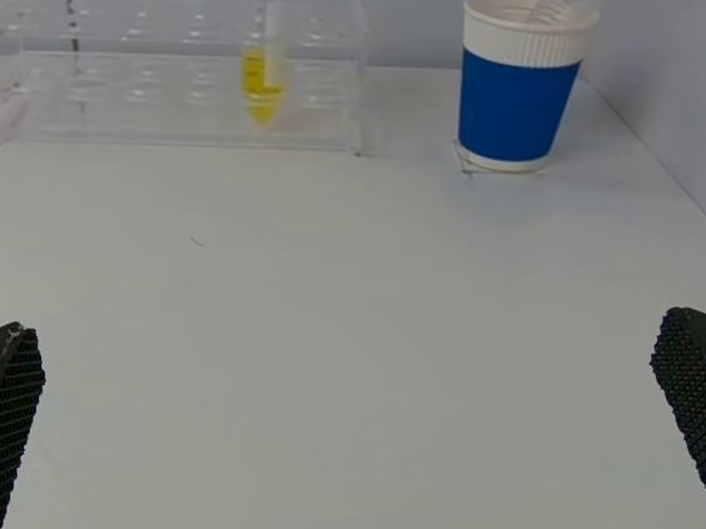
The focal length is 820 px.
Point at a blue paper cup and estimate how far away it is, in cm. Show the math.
Pixel: (521, 54)
Opposite edges: (460, 77), (572, 83)
Span in the image = sqrt((572 - 460)**2 + (83 - 77)**2) = 112 px
Physical span ~ 6.3 cm
Distance from the camera = focal length * physical span / span in the image = 820 * 6.3 / 112 = 46.1 cm
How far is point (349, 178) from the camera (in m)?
0.494
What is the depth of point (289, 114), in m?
0.522
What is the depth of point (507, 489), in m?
0.295
